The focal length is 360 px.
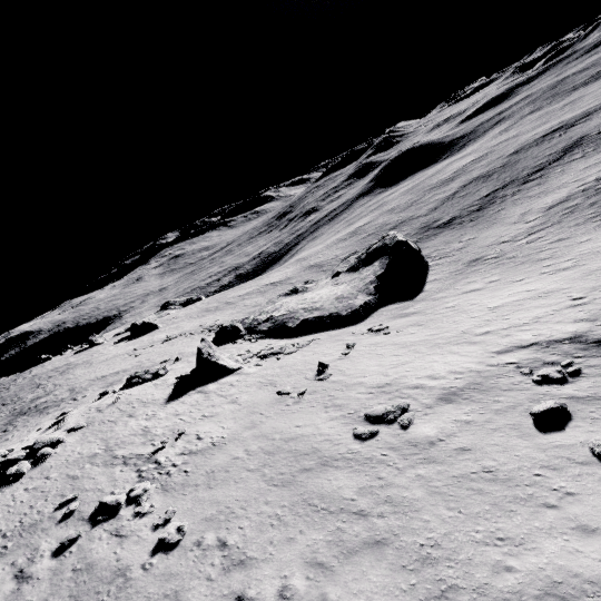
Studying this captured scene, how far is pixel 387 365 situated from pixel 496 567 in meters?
12.7

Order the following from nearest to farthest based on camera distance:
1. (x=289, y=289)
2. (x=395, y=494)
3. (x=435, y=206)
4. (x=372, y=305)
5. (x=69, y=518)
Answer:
(x=395, y=494), (x=69, y=518), (x=372, y=305), (x=289, y=289), (x=435, y=206)

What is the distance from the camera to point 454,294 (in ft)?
102

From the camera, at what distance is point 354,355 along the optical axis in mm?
24615

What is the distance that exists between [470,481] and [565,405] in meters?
5.11

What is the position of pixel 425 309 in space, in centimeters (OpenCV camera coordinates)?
(1088, 80, 3029)

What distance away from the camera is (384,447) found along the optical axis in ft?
46.1

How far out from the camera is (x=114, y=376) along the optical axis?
40.4m

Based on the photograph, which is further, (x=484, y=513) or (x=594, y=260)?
(x=594, y=260)

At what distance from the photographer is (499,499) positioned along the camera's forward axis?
33.8 feet

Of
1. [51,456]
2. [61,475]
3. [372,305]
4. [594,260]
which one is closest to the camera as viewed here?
[61,475]

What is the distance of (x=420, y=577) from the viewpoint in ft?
29.7

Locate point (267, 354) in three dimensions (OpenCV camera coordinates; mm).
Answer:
(-2631, 4423, 29995)

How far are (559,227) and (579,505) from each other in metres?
34.3

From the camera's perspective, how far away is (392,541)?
10.2 m

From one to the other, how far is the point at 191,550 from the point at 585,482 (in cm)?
1218

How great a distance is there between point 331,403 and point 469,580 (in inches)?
409

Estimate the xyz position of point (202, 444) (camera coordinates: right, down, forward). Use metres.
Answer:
(-4.80, 7.08, 18.32)

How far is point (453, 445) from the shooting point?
511 inches

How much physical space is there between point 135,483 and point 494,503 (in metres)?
14.5

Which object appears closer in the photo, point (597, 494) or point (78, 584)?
point (597, 494)

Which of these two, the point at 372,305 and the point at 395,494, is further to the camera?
the point at 372,305

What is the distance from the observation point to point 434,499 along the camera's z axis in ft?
36.3
